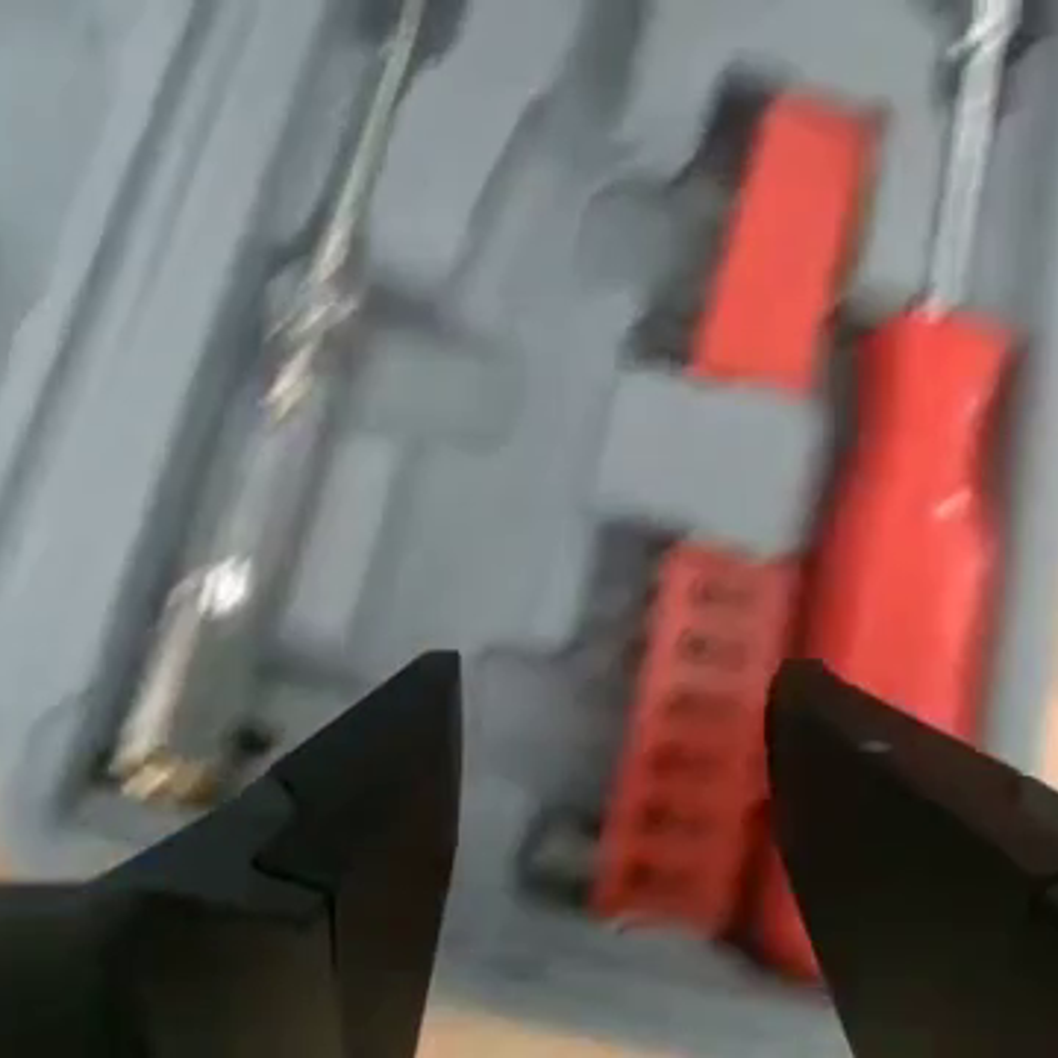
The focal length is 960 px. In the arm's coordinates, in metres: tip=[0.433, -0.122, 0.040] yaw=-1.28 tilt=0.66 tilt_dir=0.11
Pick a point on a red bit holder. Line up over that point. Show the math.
Red bit holder: pixel (692, 706)
Going straight down, the gripper lands at: (589, 724)
Error right in the image ≈ 0.013 m
Error up in the image ≈ 0.002 m
Image right, in the arm's axes = (cos(yaw), sin(yaw)) = (cos(-1.28), sin(-1.28)) = (0.287, -0.958)
Image up, in the arm's axes = (-sin(yaw), cos(yaw)) = (0.958, 0.287)
Move = error right × image right + error up × image up = 0.013 × (0.287, -0.958) + 0.002 × (0.958, 0.287) = (0.006, -0.012) m
Target = tip + move = (0.433, -0.122) + (0.006, -0.012) = (0.439, -0.134) m
Distance to move = √(0.006² + (-0.012)²) = 0.013 m
Lined up before the move (within 0.02 m)? 0.013 < 0.02, so yes
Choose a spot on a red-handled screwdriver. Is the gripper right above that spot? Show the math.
Red-handled screwdriver: pixel (927, 442)
Going straight down, the gripper lands at: (589, 724)
Error right in the image ≈ 0.046 m
Error up in the image ≈ 0.037 m
Image right, in the arm's axes = (cos(yaw), sin(yaw)) = (cos(-1.28), sin(-1.28)) = (0.287, -0.958)
Image up, in the arm's axes = (-sin(yaw), cos(yaw)) = (0.958, 0.287)
Move = error right × image right + error up × image up = 0.046 × (0.287, -0.958) + 0.037 × (0.958, 0.287) = (0.049, -0.033) m
Target = tip + move = (0.433, -0.122) + (0.049, -0.033) = (0.482, -0.155) m
Distance to move = √(0.049² + (-0.033)²) = 0.059 m
Lined up (within 0.02 m)? 0.059 ≥ 0.02, so no
